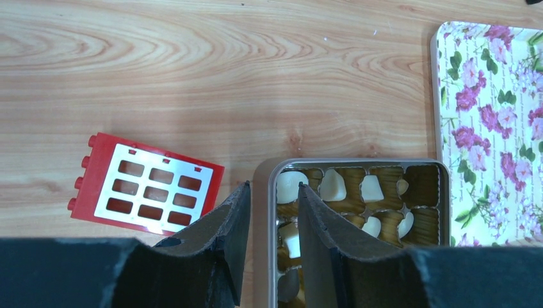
the floral tray at (487, 57) ahead of fingertips along the gripper's pointing direction:
9.8 inches
sideways alignment to the floral tray at (487, 57):
Right 11.0 inches
